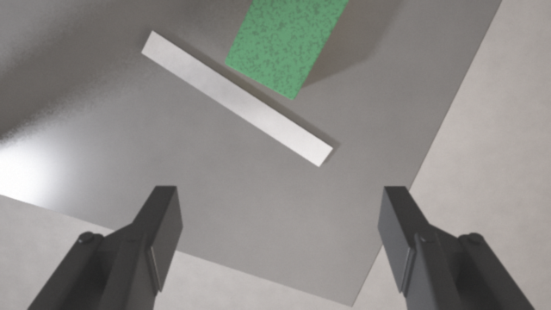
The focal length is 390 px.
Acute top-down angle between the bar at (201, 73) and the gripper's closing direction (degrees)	33
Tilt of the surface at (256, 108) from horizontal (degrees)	0
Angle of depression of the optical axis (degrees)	69
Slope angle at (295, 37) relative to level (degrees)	0
